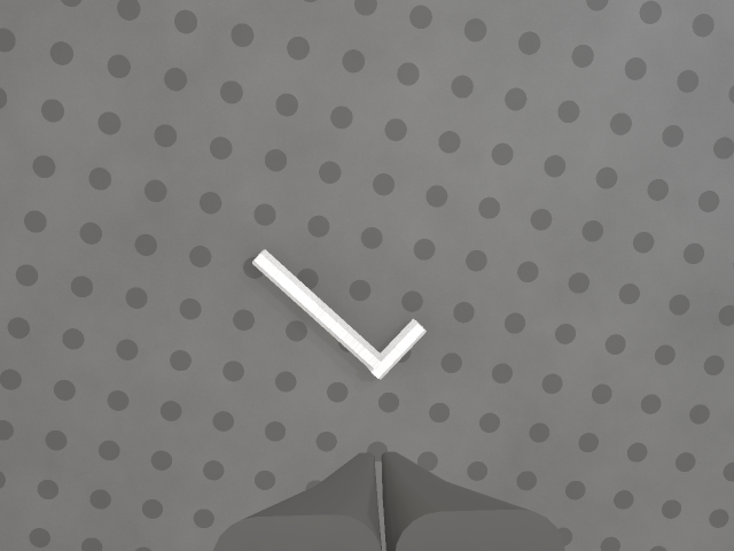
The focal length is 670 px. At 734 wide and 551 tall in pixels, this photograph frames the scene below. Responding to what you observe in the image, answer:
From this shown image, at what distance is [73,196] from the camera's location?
0.31 m

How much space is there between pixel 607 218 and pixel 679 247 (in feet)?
0.13

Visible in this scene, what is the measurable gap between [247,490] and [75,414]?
3.63 inches

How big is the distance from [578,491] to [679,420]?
6.3cm

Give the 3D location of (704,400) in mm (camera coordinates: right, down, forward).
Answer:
(171, 63, 342)

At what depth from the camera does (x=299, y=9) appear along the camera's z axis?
30.7 centimetres

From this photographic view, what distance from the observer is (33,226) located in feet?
1.03

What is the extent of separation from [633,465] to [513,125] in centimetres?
18.3

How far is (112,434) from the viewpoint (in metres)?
0.33

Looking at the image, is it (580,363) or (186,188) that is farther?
(580,363)

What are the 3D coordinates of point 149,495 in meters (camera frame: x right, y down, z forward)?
(-0.109, 0.110, 0.336)

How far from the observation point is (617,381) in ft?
1.11

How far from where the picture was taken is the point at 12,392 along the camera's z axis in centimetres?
32.5

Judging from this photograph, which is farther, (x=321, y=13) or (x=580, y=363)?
(x=580, y=363)

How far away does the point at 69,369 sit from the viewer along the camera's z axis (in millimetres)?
325

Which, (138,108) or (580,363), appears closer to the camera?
(138,108)

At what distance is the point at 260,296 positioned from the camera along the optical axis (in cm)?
32.5
